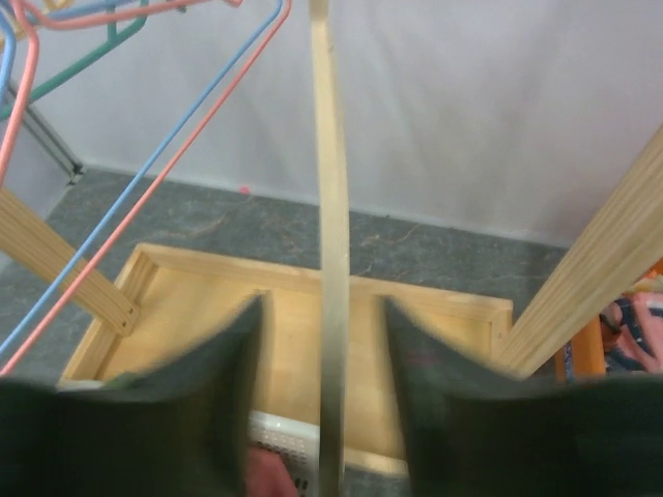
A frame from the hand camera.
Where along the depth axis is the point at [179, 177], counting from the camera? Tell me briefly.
From the lens, the point at [179, 177] is about 791 millimeters away.

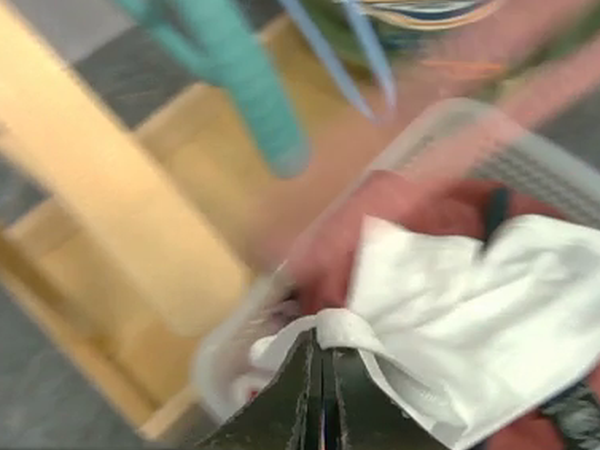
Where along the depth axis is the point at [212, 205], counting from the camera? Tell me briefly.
From the lens, the point at [212, 205] is about 627 millimeters away.

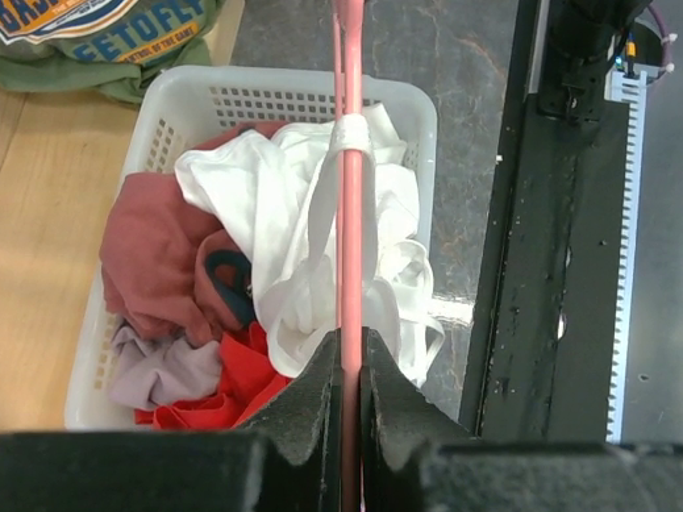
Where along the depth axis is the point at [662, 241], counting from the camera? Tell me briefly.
From the lens, the point at [662, 241] is about 514 millimeters away.

